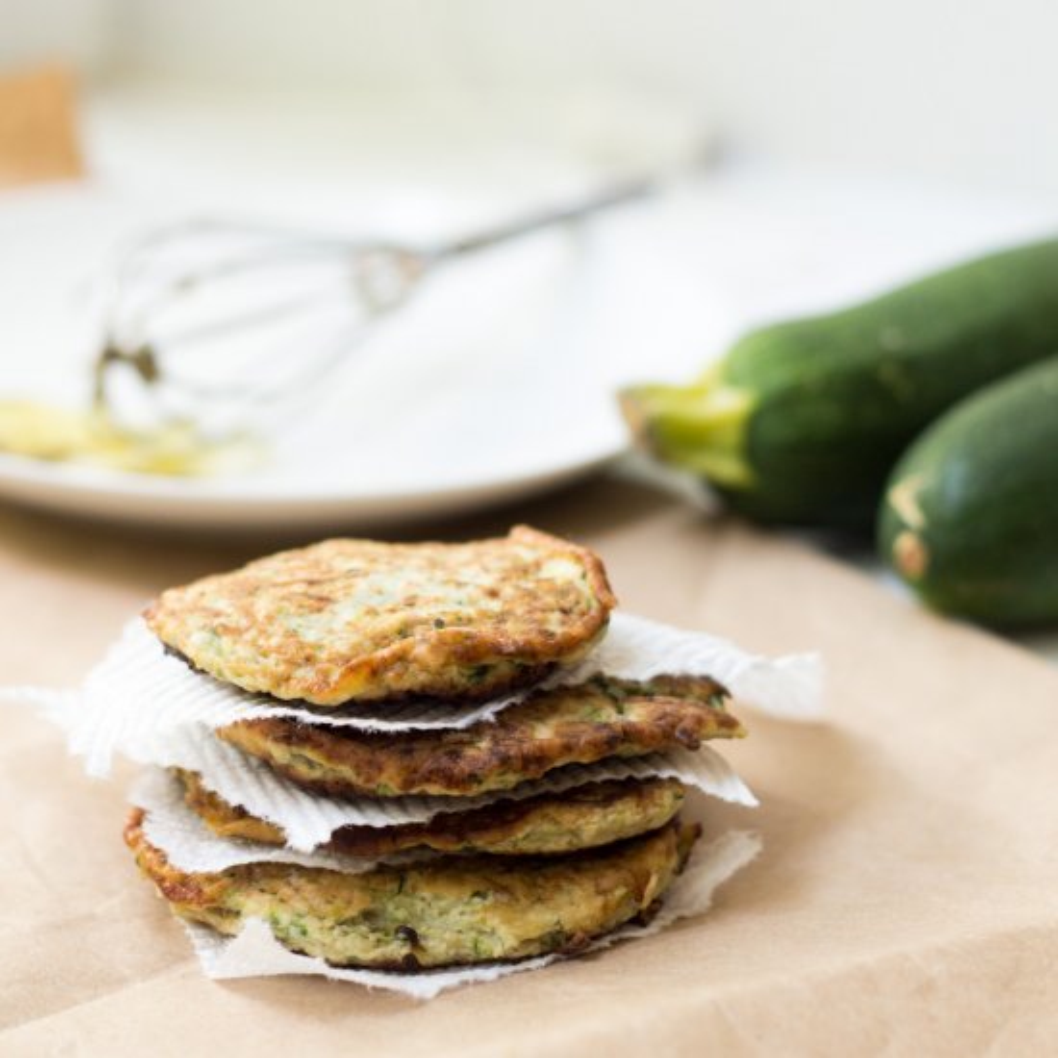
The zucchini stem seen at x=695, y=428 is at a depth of 71.3 cm.
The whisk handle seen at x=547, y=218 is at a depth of 90.4 cm.
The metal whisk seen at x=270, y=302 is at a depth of 88.6 cm.
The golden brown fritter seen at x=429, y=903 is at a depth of 51.2 cm.
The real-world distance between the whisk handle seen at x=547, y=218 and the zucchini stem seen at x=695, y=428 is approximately 20.8 cm.
